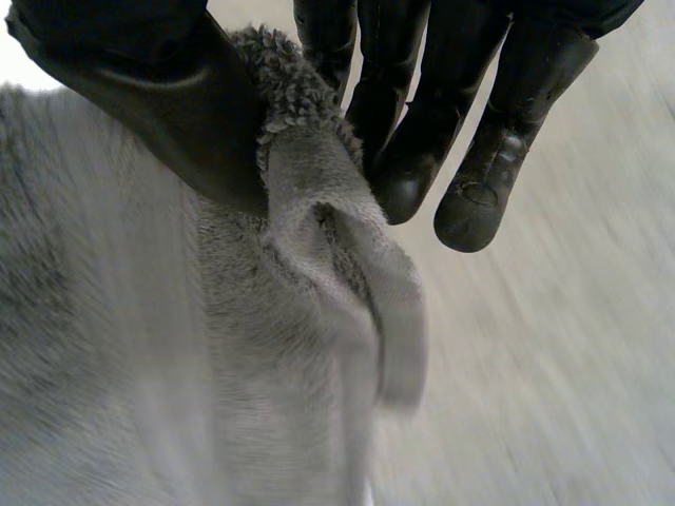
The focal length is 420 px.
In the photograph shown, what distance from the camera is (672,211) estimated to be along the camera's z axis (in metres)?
0.50

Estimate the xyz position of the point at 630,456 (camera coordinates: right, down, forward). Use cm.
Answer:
(38.1, 26.7, 52.9)

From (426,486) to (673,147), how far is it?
0.56 m

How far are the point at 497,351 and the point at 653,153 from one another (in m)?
0.32

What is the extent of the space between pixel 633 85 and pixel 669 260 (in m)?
0.22

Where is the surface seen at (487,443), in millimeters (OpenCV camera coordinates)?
(217, 273, 581)

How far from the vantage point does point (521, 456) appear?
568mm

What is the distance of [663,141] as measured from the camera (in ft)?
1.65

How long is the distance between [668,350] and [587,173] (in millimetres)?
242

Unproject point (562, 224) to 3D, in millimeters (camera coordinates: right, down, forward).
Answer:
(300, -33, 541)

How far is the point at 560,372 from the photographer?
550 millimetres

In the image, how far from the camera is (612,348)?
53.0 centimetres

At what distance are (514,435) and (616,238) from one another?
0.30 metres

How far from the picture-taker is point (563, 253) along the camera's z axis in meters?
0.54

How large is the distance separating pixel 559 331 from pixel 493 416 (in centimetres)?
15.0

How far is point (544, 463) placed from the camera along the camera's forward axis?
560mm

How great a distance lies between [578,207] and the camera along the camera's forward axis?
0.54 meters

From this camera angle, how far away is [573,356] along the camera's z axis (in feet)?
1.78
